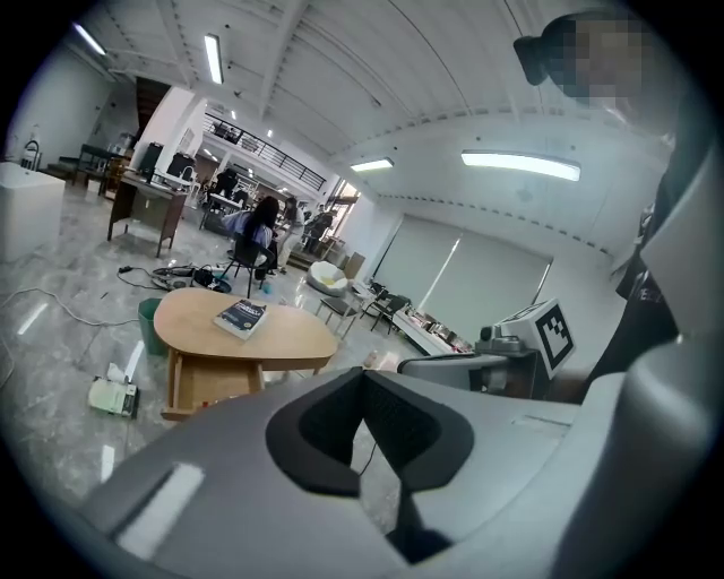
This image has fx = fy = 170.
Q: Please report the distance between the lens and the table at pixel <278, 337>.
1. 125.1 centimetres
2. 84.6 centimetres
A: 2
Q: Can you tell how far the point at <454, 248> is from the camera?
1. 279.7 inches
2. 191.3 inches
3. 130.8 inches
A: 3
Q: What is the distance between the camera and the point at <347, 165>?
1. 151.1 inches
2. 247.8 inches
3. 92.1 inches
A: 1
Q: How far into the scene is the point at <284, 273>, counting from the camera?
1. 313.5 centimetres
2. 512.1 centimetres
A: 1
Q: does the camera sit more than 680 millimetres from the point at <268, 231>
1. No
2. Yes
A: 2
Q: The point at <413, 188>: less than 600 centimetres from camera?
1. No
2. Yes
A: 2
